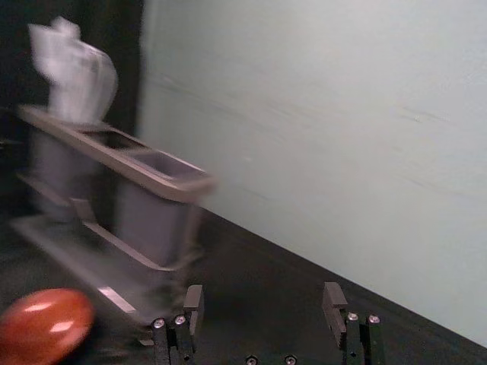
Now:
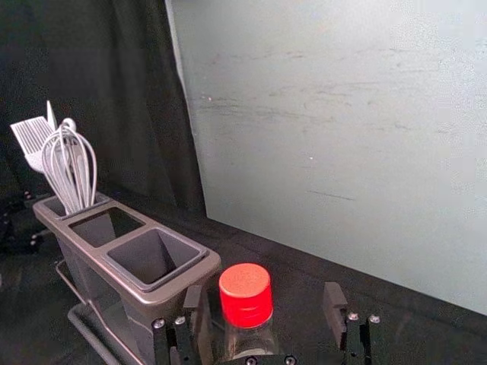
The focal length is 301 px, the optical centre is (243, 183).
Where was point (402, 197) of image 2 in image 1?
[310, 206]
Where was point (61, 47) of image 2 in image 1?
out of view
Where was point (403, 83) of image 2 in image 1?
[333, 118]
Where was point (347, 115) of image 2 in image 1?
[286, 130]
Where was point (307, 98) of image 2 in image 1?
[258, 107]
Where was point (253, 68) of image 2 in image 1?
[218, 67]
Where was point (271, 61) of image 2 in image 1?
[236, 66]
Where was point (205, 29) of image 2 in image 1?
[185, 17]
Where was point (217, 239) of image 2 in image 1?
hidden
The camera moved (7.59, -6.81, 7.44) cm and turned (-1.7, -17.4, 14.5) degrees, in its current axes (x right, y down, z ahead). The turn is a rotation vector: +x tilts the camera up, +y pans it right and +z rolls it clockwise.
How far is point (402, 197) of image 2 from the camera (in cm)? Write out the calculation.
Match in image 1: (310, 206)
Lens distortion: small
With the camera's turn undone = (310, 206) rotated by (1.7, 17.4, -14.5) degrees = (418, 167)
Shift in y = 167 - 197 = -30 px
Pixels from centre = 167 - 183 = -16 px
Depth = (focal length * move down - pixels from centre * move ahead) / shift = (301 * (-6.81) - (-16) * 7.44) / (-30) = (-2049.81 - (-119.04)) / (-30) = -1930.77 / (-30) = 64.4 cm
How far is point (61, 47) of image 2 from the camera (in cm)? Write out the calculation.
Match in image 1: out of view, so can't triangulate
Depth by eye ~ 72.9 cm
